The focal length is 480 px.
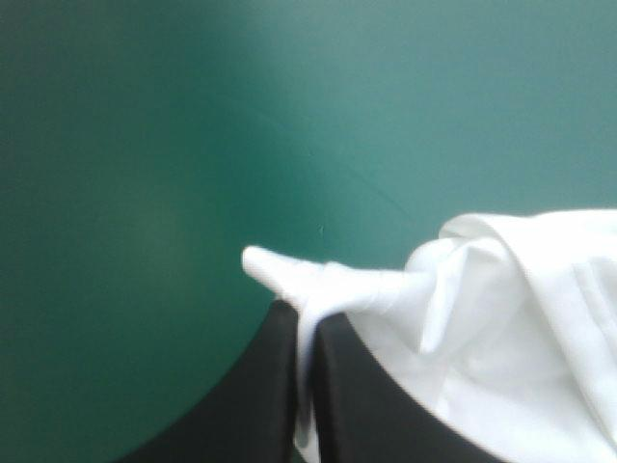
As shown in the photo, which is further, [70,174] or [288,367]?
[70,174]

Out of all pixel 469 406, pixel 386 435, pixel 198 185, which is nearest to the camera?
pixel 386 435

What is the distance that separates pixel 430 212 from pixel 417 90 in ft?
0.235

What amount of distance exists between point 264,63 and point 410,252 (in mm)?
148

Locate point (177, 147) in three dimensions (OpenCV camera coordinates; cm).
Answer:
(-7.6, -3.7, 28.7)

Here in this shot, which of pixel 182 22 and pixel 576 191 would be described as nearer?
pixel 576 191

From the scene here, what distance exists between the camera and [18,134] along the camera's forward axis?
0.323 m

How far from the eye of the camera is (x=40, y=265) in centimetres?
28.2

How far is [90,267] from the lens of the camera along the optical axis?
10.74 inches

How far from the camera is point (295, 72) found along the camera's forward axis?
0.936 feet

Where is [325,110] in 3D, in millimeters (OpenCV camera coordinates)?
(12, -56, 272)

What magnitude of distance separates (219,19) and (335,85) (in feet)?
0.322

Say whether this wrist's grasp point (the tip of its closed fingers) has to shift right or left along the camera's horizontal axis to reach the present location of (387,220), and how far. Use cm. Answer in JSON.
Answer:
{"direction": "right", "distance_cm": 4.0}

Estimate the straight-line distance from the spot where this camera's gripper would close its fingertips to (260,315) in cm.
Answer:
12.2

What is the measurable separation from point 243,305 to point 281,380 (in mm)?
165

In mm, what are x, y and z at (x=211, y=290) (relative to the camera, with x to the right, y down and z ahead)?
(-49, 43, 249)

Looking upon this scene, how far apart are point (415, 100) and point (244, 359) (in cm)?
20.6

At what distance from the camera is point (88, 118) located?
313 mm

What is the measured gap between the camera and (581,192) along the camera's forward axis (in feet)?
0.722

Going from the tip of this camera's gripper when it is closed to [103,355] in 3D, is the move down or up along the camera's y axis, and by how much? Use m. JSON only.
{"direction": "down", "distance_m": 0.046}

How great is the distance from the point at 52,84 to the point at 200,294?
19.6 centimetres

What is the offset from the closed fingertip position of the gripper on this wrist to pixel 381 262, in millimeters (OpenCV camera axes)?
(36, -5, 112)

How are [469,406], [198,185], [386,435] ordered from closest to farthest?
[386,435], [469,406], [198,185]

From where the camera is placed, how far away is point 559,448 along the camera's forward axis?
185 millimetres

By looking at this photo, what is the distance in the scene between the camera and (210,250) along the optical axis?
0.257 meters

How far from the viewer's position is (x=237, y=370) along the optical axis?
8.3 cm
